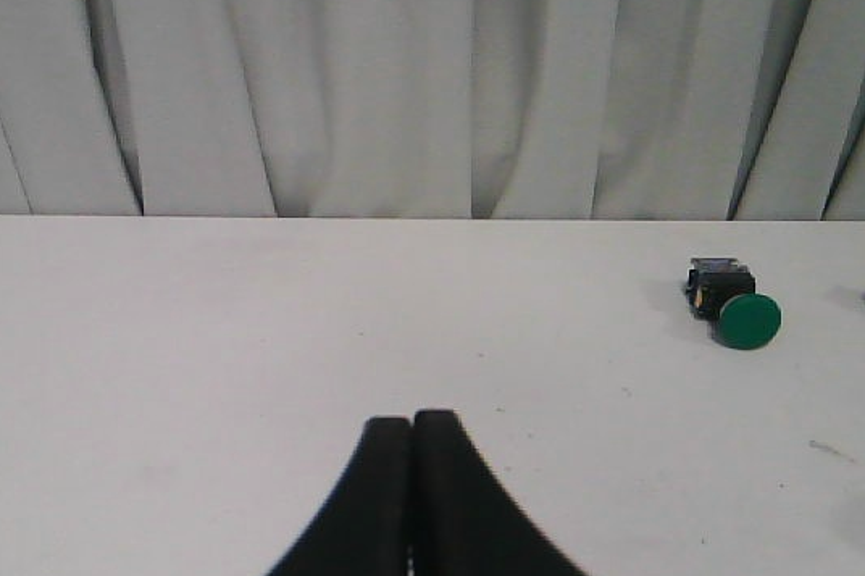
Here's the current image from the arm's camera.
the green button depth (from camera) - 50.4 centimeters
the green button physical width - 3.8 centimeters
